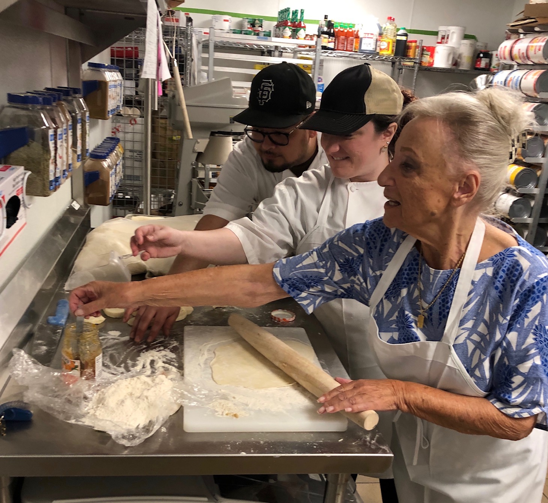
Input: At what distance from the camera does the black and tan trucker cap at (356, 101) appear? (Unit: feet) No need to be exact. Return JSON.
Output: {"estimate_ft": 6}
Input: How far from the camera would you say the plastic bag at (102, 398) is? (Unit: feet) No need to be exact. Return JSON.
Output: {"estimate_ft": 5}
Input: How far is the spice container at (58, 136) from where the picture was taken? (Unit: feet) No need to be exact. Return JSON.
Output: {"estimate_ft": 6}
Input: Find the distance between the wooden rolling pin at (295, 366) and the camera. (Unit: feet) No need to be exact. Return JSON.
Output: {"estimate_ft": 6}
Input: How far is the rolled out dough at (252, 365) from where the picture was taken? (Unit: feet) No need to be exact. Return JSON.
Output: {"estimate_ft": 6}
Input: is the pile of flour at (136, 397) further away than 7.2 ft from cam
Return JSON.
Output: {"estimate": false}
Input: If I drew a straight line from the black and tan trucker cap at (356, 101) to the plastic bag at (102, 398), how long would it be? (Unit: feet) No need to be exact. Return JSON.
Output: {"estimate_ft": 3}
